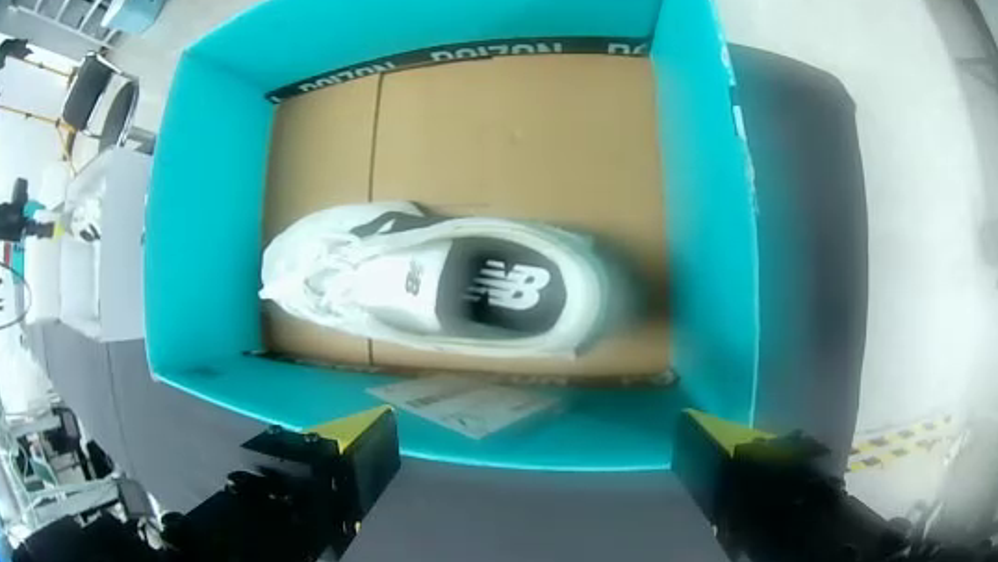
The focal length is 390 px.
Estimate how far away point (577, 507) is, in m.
0.303
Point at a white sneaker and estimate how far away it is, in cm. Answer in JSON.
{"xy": [473, 286], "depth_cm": 25.4}
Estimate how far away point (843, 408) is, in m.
0.281
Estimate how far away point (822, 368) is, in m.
0.283
